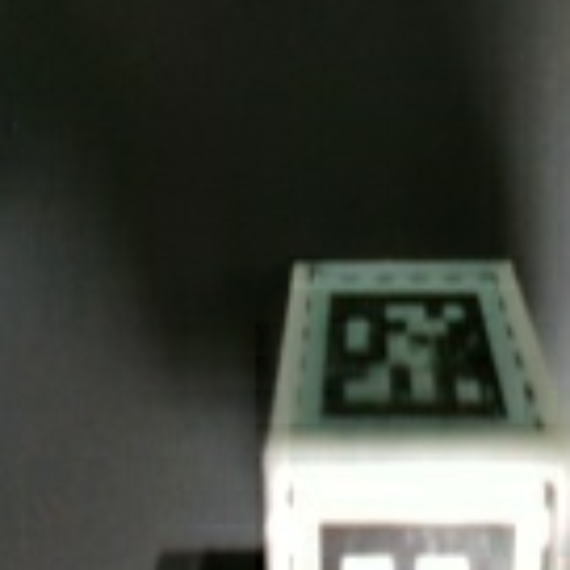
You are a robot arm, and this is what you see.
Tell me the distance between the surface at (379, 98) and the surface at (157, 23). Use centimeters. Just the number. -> 2.9
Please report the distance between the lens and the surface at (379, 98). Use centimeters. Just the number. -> 8.6
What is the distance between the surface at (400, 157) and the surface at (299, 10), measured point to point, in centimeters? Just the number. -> 1.7
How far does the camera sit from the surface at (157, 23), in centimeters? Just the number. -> 8.7
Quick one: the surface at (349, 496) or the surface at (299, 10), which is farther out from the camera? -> surface at (299, 10)
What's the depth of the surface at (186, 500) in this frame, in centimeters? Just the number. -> 10.1
